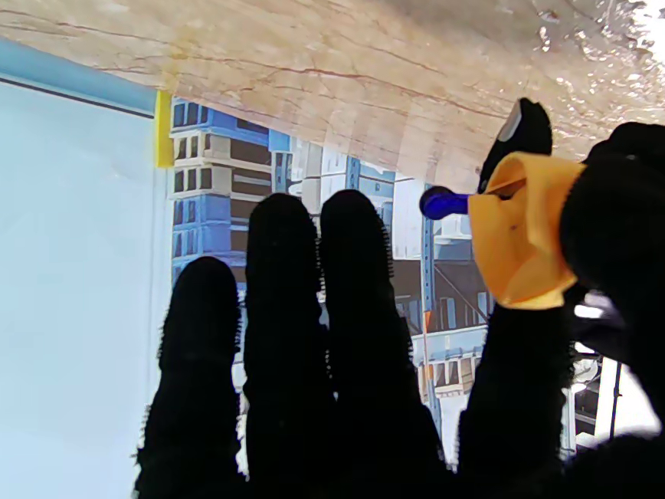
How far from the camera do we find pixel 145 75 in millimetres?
331

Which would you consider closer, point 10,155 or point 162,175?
point 10,155

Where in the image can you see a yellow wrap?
(522, 235)

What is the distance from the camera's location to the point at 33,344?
0.32 metres

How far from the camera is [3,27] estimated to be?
0.28m

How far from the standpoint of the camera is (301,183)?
0.46 m

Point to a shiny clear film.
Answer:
(653, 21)

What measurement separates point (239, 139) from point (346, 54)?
0.20 meters

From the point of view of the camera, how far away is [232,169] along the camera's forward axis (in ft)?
1.36

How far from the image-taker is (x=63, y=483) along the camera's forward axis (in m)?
0.33

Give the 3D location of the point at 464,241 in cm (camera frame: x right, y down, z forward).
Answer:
(21.2, -1.4, 64.9)

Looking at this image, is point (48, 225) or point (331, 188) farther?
point (331, 188)

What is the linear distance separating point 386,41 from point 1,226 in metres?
0.29

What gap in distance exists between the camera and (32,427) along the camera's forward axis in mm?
318

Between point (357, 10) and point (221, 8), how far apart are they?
0.233ft

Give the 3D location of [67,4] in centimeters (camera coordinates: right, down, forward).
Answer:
(-14.4, -13.4, 24.1)

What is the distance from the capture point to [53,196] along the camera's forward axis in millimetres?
330

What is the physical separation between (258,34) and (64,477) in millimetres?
337

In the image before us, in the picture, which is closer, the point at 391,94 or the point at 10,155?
the point at 391,94
